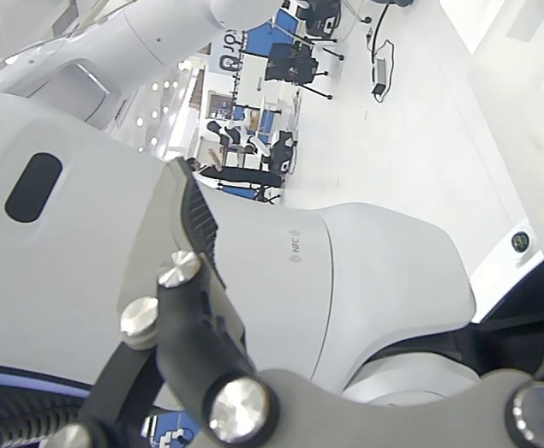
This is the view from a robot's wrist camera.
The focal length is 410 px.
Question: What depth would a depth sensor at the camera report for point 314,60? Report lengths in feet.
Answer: Somewhere near 9.3 feet.

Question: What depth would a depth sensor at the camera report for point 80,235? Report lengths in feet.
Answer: Somewhere near 1.2 feet.

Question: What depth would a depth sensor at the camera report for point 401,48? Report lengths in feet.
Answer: Somewhere near 6.8 feet.

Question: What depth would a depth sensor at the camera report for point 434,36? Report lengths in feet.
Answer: Somewhere near 5.6 feet.

